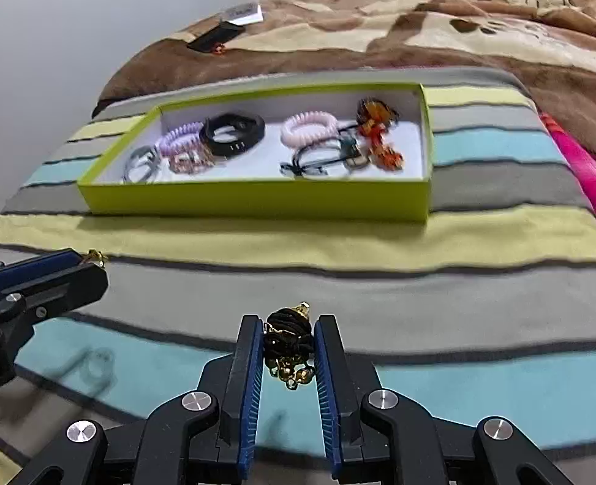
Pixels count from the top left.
Please report the distance between the lens and the spot at <50, 262>. Give it in millimetres.
=> 160 mm
Estimate the distance that separates the spot at <544, 5> and the spot at <150, 387>. Give it in millimetres.
=> 1302 mm
Compute the depth of the spot at <313, 482> in camera coordinates. Give it in millimetres.
=> 129 mm
i need the depth for the spot at <214, 58>
Give it in millimetres.
=> 779 mm
What's the camera depth reading for the spot at <350, 376> (millimetres)?
=> 88 mm
Is the distance from the camera to the spot at <150, 387> greater than the distance to the spot at <544, 5>? Return a boolean.
=> false
